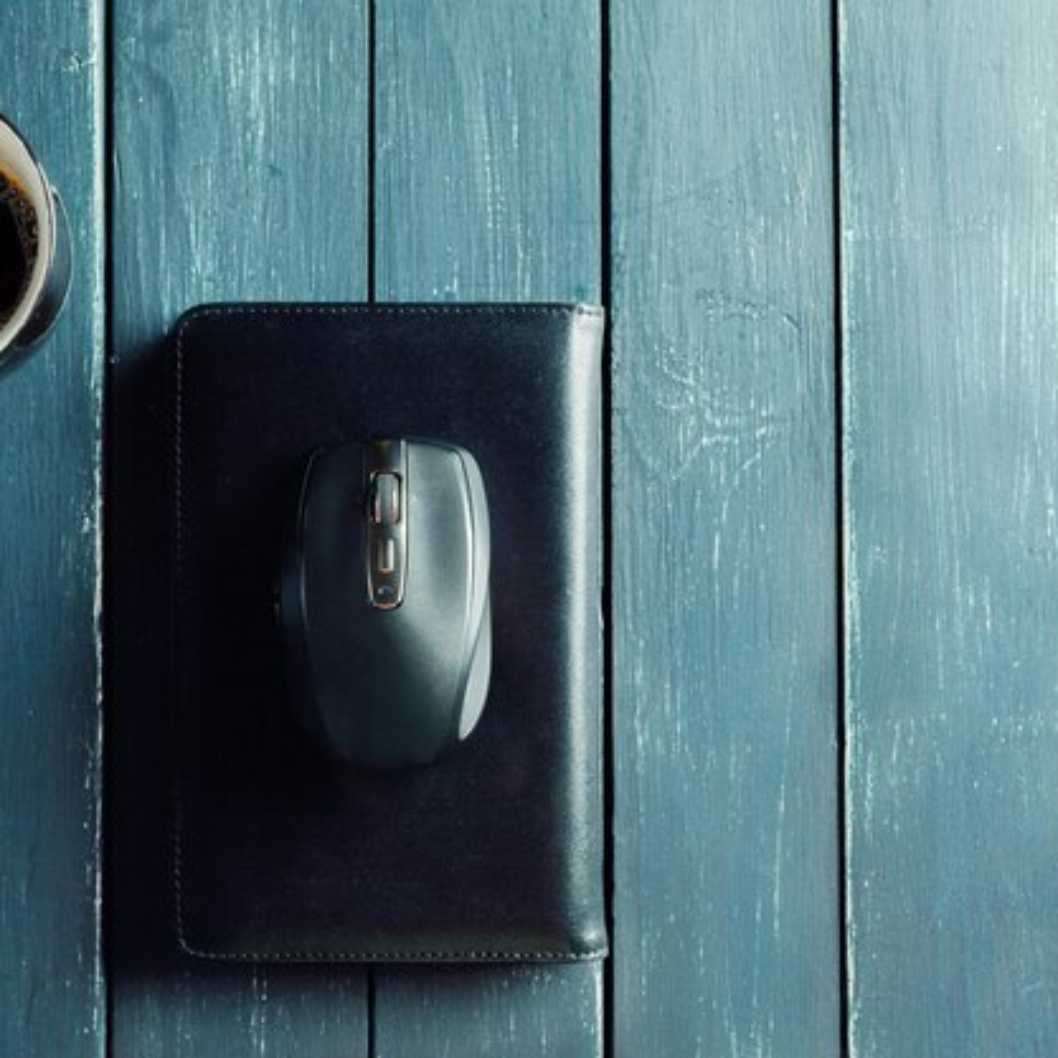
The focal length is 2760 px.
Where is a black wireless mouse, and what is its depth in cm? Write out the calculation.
Location: (389, 600)
Edge pixels: (384, 767), (391, 440)
Apparent size = sqrt((391 - 384)**2 + (767 - 440)**2) = 327 px
Actual size ~ 9.3 cm
Depth = focal length * actual size / apparent size = 2760 * 9.3 / 327 = 78.5 cm
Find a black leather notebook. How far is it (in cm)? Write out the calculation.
Location: (544, 696)
Edge pixels: (386, 305), (397, 960)
Apparent size = sqrt((397 - 386)**2 + (960 - 305)**2) = 655 px
Actual size ~ 20.0 cm
Depth = focal length * actual size / apparent size = 2760 * 20.0 / 655 = 84.3 cm
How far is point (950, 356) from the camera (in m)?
0.87
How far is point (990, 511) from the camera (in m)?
0.87
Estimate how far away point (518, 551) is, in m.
0.84
